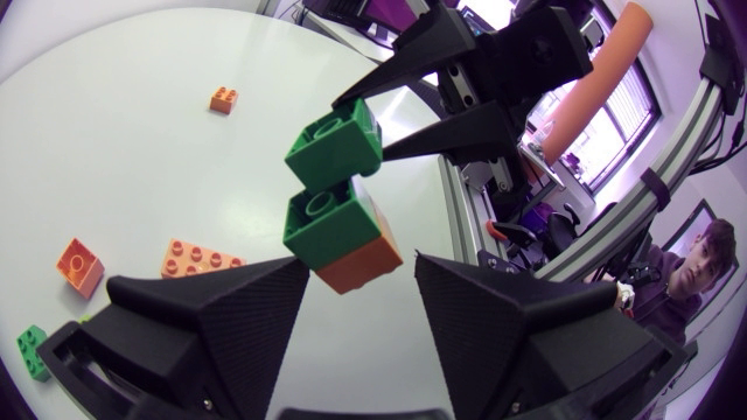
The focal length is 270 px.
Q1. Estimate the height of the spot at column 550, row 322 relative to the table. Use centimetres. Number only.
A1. 18.0

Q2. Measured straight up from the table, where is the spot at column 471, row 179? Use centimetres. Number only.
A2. 4.9

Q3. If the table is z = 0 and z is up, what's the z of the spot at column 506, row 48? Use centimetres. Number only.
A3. 22.6

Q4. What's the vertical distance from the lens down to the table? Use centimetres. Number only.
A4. 20.5

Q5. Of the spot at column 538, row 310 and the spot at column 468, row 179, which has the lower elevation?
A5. spot at column 468, row 179

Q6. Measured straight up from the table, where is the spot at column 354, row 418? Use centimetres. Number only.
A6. 0.0

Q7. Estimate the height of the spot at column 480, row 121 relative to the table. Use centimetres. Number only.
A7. 18.4

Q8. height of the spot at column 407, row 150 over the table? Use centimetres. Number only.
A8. 15.9

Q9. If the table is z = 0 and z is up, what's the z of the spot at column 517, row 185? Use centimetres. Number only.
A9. 16.5

